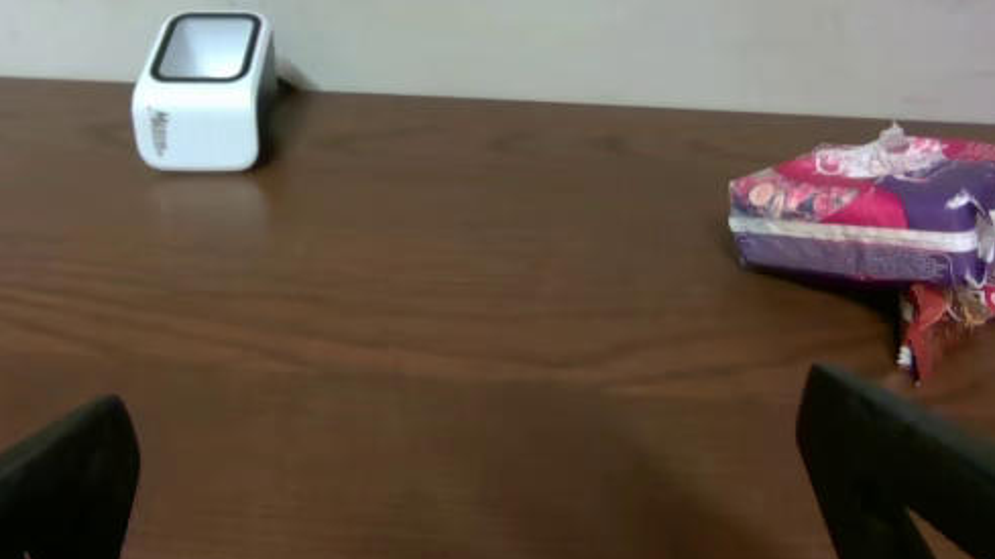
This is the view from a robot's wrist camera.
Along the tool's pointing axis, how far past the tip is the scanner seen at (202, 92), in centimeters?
Approximately 36.0 centimeters

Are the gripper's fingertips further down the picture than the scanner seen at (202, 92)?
Yes

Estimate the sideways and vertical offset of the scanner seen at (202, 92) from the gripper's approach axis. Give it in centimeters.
Left 16.8 centimeters, then down 4.8 centimeters

